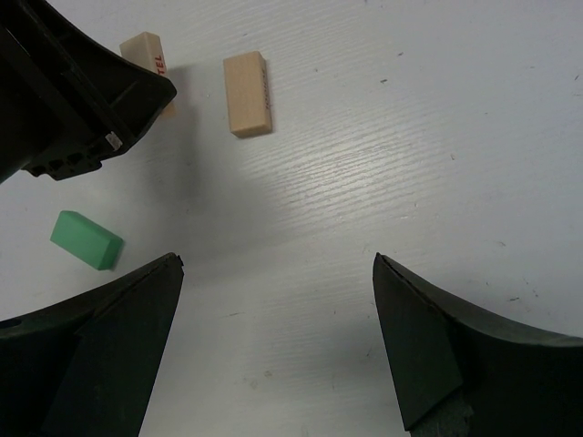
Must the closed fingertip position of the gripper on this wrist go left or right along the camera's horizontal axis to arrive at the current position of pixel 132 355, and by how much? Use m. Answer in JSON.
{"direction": "left", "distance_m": 0.040}

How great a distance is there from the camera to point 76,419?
78 millimetres

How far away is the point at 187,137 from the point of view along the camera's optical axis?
29.7 cm

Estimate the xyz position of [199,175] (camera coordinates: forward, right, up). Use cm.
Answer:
(29.3, -7.6, 4.0)

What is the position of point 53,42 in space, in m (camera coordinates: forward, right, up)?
(0.173, -0.117, 0.089)

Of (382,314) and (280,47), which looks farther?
(280,47)

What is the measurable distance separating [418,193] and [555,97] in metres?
0.10

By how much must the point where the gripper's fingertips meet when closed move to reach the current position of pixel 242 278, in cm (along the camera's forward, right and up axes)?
(13.1, -3.2, -2.6)

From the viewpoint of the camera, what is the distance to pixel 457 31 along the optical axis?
0.24 metres

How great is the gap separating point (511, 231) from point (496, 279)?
0.03 meters

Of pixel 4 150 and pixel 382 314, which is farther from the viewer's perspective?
pixel 4 150

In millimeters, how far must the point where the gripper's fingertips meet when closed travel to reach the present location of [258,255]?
130

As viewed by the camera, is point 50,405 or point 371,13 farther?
point 371,13

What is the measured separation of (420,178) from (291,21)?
15.8 cm

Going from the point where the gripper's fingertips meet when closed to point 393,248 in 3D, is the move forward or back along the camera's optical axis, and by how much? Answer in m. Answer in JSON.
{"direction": "forward", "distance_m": 0.102}

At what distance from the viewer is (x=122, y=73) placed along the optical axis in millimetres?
222

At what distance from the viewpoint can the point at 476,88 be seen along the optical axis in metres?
0.24

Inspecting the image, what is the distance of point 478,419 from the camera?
0.07 metres

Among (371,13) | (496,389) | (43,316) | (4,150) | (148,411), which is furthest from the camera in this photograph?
(148,411)

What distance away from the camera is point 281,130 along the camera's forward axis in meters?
0.28

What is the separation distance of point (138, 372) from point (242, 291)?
0.17 meters

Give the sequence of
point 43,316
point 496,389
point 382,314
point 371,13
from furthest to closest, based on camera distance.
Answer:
point 371,13, point 382,314, point 43,316, point 496,389

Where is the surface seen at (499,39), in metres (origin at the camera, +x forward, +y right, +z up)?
(0.237, 0.140, 0.124)

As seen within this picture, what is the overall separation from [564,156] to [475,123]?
5.7 centimetres

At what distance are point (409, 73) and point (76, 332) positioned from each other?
0.26 m

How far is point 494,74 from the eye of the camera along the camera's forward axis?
23.7 cm

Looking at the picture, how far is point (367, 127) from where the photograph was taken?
0.848 feet
